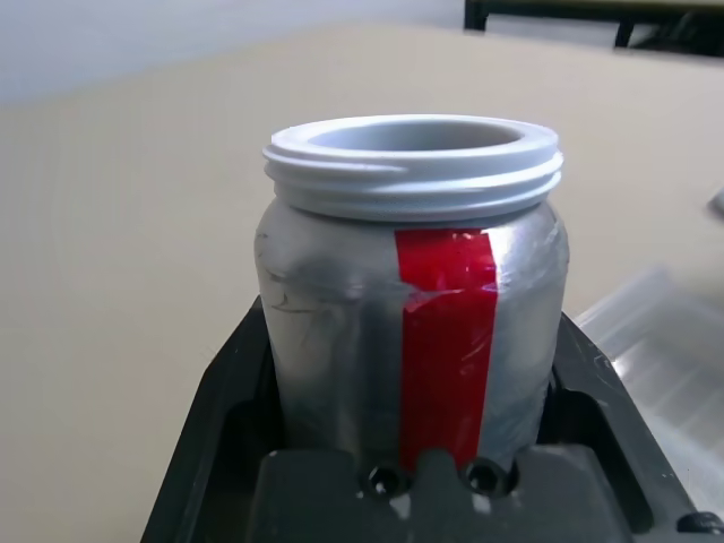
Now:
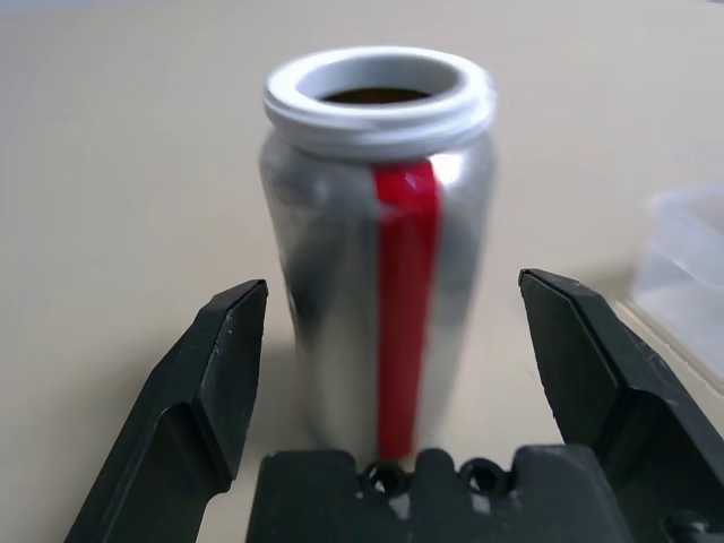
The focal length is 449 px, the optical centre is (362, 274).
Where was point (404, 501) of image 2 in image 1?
on the gripper
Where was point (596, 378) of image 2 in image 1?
on the gripper
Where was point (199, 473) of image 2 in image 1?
on the gripper
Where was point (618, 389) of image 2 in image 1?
on the gripper
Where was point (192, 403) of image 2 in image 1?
on the gripper
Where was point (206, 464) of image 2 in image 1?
on the gripper
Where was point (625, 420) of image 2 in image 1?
on the gripper
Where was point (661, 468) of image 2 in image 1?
on the gripper
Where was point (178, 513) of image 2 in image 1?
on the gripper
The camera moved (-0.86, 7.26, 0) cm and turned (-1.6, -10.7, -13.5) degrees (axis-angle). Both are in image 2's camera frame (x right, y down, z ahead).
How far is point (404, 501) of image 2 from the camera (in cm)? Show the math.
Match in image 1: it moves with the camera, so can't triangulate
Estimated depth ≈ 6.0 cm
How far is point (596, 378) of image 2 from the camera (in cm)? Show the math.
Match in image 1: it moves with the camera, so can't triangulate
Estimated depth ≈ 8.8 cm
